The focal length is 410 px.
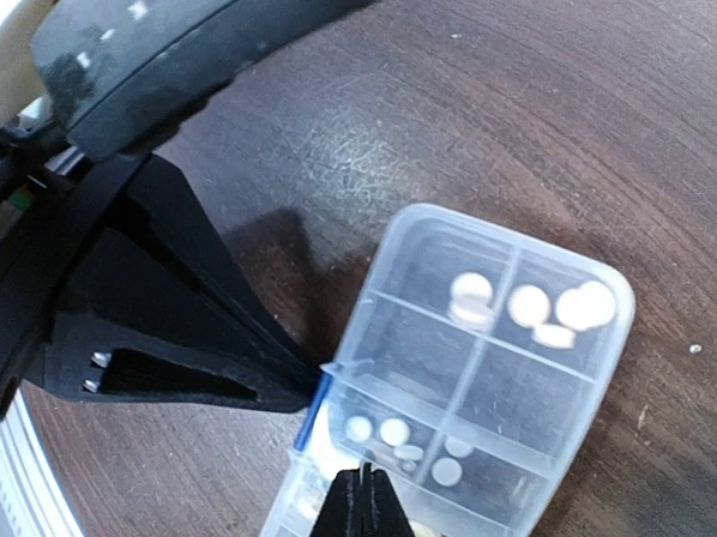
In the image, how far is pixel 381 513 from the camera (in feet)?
0.230

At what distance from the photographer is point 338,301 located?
0.130m

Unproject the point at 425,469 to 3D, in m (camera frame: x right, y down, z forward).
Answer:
(0.019, 0.057, 0.105)

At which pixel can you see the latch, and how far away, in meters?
(314,405), 0.111 meters

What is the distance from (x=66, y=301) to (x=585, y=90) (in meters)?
0.150

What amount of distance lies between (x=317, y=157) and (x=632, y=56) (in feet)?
0.392

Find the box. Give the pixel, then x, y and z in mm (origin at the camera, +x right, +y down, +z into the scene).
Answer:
(511, 397), at (41, 35, 101)

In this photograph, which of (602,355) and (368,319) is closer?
(602,355)

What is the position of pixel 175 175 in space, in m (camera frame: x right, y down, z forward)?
(-0.046, -0.023, 0.093)

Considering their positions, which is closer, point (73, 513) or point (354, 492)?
point (354, 492)

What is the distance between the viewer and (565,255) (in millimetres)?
100

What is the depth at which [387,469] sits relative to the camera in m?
0.108

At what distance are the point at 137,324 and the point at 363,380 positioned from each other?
6.6 centimetres

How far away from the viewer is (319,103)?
14.7cm

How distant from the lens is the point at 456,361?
10.8cm

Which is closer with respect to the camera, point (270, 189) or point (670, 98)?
point (670, 98)

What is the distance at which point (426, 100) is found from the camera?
5.12 inches

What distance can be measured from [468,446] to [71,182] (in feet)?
0.388

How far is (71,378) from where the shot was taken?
0.274ft
